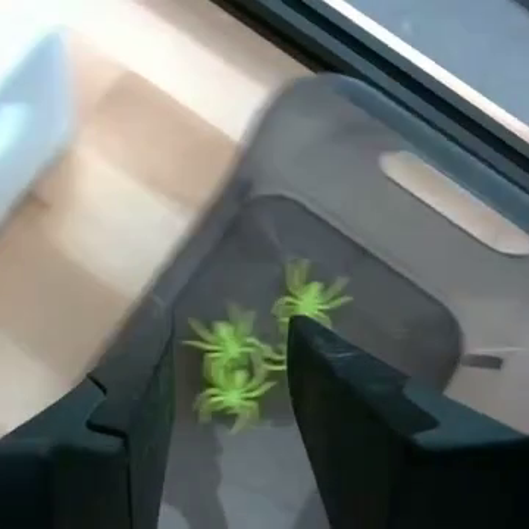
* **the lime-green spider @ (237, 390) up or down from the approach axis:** Down.
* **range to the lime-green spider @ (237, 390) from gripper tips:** 9.3cm.
